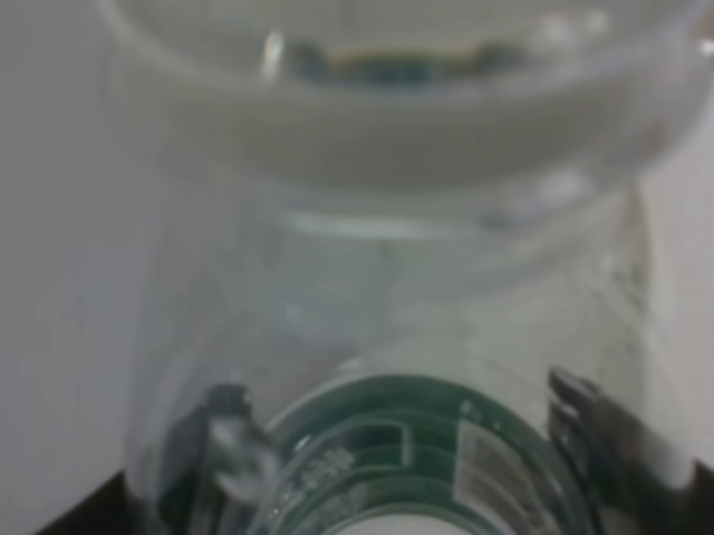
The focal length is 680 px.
The spot at pixel (x=48, y=399) lies at roughly 406 millimetres from the camera.
From the lens, the spot at pixel (x=712, y=451) is about 378 millimetres away.
In camera coordinates, the spot at pixel (x=45, y=361) has a depth of 407 millimetres.
The spot at pixel (x=26, y=498) has a depth from the camera of 406 millimetres.
The z-distance from the camera to the spot at pixel (x=88, y=387) is 402 millimetres.
Straight-line distance, the spot at pixel (x=48, y=399) to the spot at pixel (x=26, y=498): 60 millimetres.
